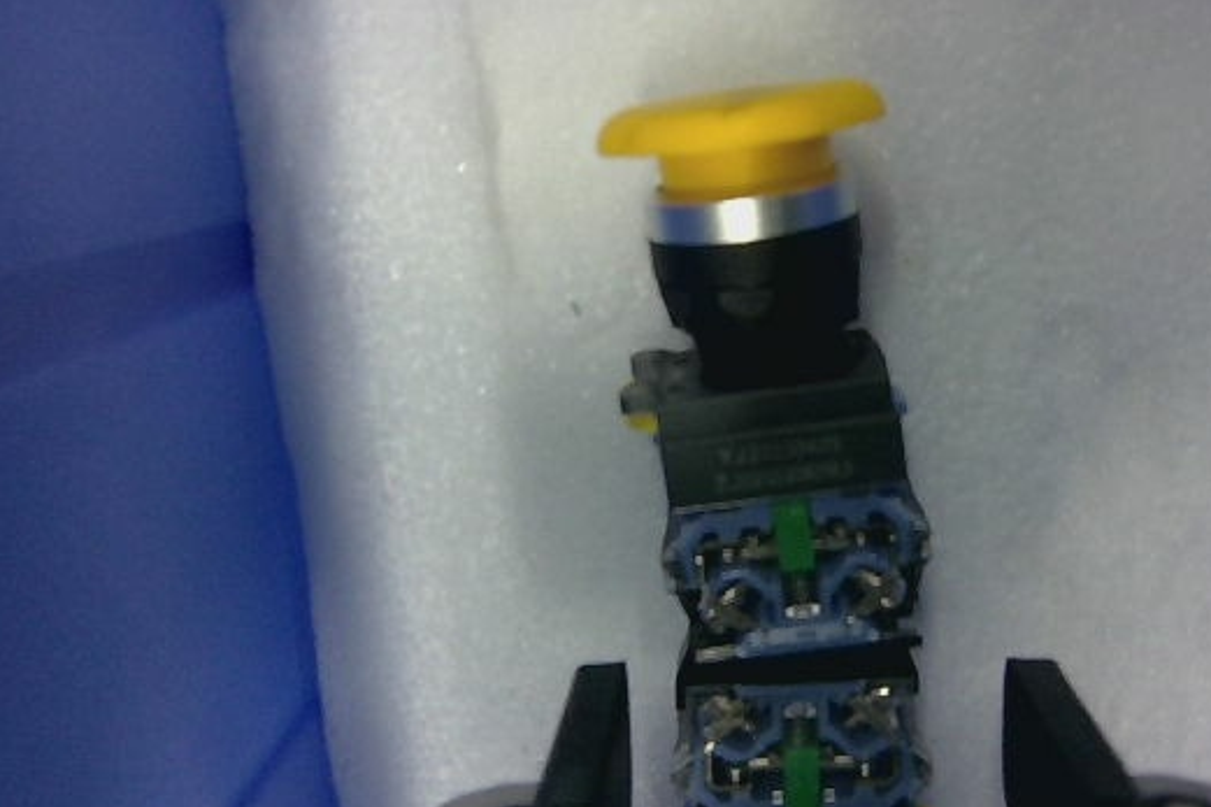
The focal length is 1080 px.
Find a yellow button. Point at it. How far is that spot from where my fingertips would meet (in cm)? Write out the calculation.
Where the fingertips would meet: at (812, 721), depth ≈ 16.0 cm
Yellow button: at (735, 143), depth ≈ 13.6 cm
Forward = object depth - fingertip depth = 13.6 - 16.0 = -2.4 cm
Right of the fingertips ≈ -1.2 cm
Down from the fingertips ≈ -8.2 cm
Total distance = √(forward² + right² + down²) = √((-2.4)² + (-1.2)² + (-8.2)²) = 8.6 cm
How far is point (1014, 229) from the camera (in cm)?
16.7
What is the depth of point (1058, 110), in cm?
16.4
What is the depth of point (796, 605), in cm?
15.0
